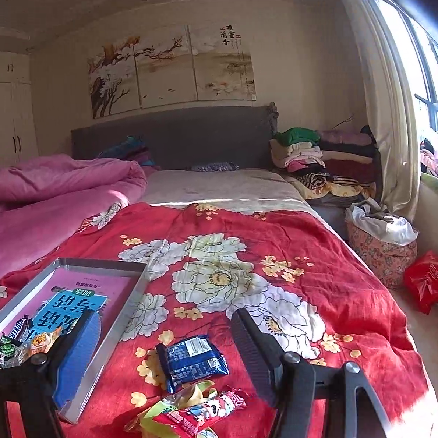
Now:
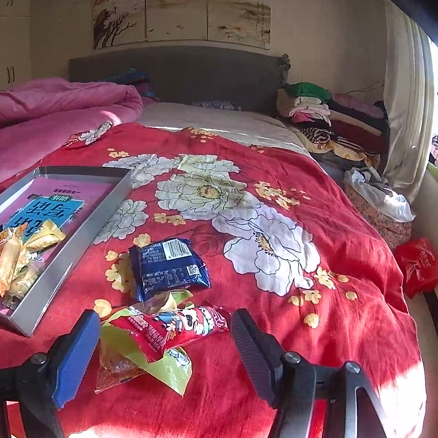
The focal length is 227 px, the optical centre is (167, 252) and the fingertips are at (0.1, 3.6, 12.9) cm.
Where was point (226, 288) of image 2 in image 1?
[242, 372]
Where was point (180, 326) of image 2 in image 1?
[207, 415]
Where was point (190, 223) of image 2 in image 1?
[206, 316]
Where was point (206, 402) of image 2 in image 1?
out of view
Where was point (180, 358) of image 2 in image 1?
[208, 435]
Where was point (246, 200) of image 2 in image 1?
[255, 283]
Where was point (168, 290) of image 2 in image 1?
[193, 381]
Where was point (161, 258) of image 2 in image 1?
[185, 355]
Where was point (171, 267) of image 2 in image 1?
[195, 362]
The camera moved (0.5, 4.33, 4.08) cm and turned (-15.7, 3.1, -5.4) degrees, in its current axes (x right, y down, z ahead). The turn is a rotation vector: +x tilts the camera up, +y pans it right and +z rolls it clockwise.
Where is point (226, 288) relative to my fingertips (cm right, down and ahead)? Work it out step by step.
Match in image 1: (242, 372)
Lens distortion: too large to triangulate
Depth by eye ≈ 21.8 cm
Right of the camera ≈ 5.9 cm
Down from the camera ≈ 3.5 cm
Offset = (right, down, depth) - fingertips = (5.9, 3.5, 21.8) - (0.1, 3.6, 12.9) = (5.8, -0.1, 8.9) cm
Between the fingers? no
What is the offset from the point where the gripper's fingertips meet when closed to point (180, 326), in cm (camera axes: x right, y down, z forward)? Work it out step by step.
Match in image 1: (207, 415)
Lens distortion: too large to triangulate
Depth by eye ≈ 14.0 cm
Right of the camera = (x - centre x) × depth / focal length = (180 - 167) × 14.0 / 227 = 0.8 cm
Down from the camera = (y - centre y) × depth / focal length = (326 - 252) × 14.0 / 227 = 4.6 cm
Offset = (right, down, depth) - fingertips = (0.8, 4.6, 14.0) - (0.1, 3.6, 12.9) = (0.7, 1.0, 1.1) cm
Between the fingers? maybe
